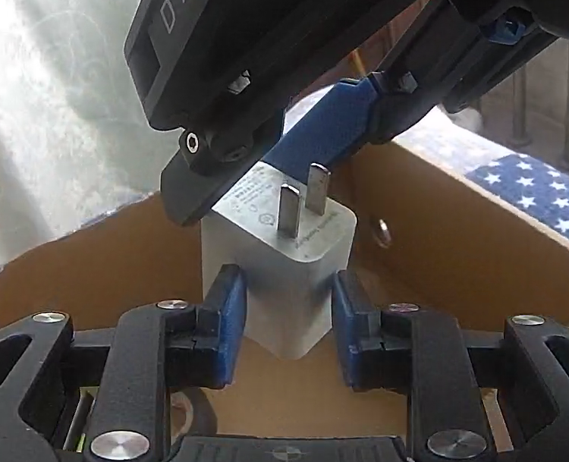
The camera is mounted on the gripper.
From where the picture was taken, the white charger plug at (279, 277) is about 13.7 cm away.
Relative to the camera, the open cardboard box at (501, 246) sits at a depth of 23.7 cm.
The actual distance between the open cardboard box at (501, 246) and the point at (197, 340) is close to 17.0 cm.
